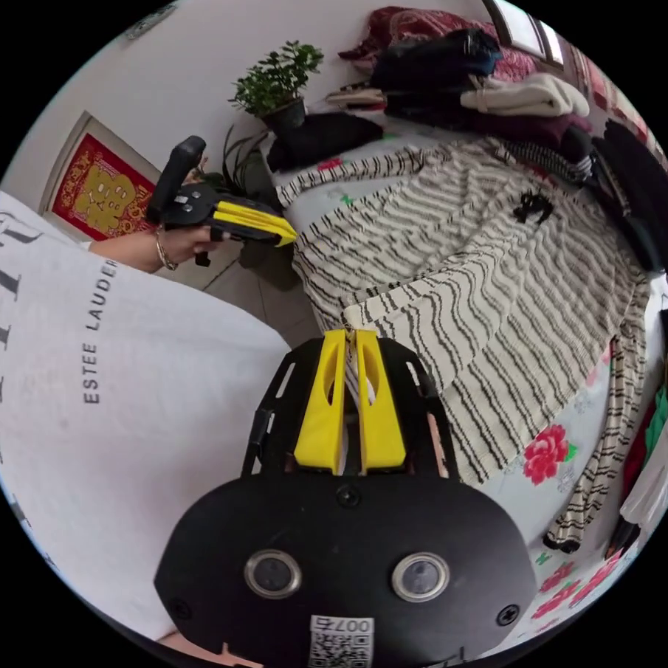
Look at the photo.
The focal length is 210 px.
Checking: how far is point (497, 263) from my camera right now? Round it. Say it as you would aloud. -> twenty-one centimetres
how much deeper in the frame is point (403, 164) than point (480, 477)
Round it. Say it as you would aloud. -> eighteen centimetres
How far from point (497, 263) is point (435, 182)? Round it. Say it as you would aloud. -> twenty centimetres
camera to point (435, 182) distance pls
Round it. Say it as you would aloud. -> twenty-eight centimetres
